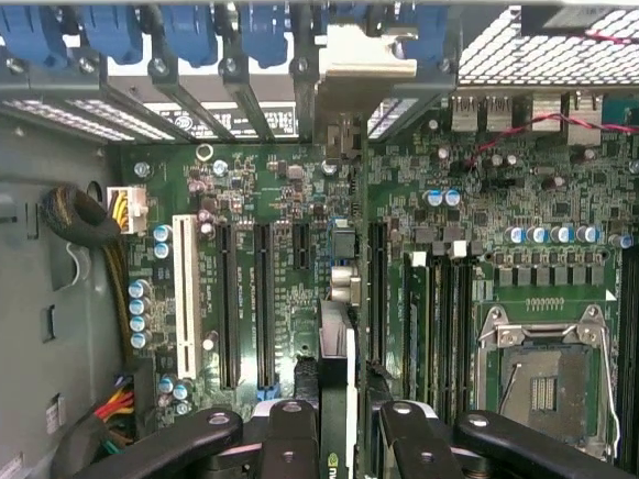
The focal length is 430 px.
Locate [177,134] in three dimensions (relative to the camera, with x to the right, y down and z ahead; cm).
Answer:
(-6.8, -5.0, 20.7)

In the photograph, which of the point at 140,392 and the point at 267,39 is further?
the point at 140,392

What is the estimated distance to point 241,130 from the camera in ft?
0.666

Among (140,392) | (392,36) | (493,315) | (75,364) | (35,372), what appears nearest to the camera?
(392,36)

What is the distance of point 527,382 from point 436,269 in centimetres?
8.6

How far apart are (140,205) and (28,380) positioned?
0.300 feet

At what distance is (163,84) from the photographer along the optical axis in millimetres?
125

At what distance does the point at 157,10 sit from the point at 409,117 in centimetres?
9.6

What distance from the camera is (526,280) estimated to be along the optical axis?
23.5 centimetres

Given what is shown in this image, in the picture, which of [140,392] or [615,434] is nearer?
[140,392]

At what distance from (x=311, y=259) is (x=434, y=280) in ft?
0.223

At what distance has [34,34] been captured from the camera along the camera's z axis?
0.108m

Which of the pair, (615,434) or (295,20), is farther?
(615,434)

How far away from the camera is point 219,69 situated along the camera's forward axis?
0.123 meters

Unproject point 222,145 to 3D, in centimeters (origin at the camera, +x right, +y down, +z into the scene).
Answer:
(-5.2, -5.0, 23.2)

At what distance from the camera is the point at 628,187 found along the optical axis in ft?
0.787

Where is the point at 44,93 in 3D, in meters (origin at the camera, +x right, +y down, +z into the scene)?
(-0.082, -0.044, 0.128)

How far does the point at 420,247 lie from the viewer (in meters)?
0.237

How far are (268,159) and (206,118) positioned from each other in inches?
2.51

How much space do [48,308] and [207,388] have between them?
0.318 feet

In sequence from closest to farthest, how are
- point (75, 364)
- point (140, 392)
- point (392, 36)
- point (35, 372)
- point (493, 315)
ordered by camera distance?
point (392, 36) → point (35, 372) → point (75, 364) → point (140, 392) → point (493, 315)

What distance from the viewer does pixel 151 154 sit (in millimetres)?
231

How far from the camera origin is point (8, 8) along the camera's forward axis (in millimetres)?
105
